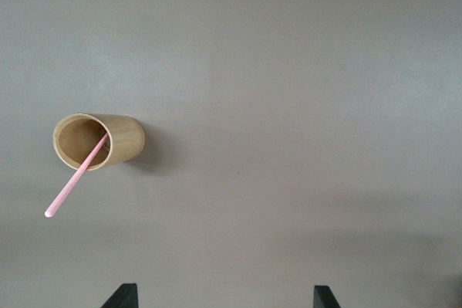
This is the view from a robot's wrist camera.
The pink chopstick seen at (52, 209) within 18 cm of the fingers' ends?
No

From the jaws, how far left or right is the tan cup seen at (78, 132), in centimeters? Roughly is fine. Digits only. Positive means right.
-25

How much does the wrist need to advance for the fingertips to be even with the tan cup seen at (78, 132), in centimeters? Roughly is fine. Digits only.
30

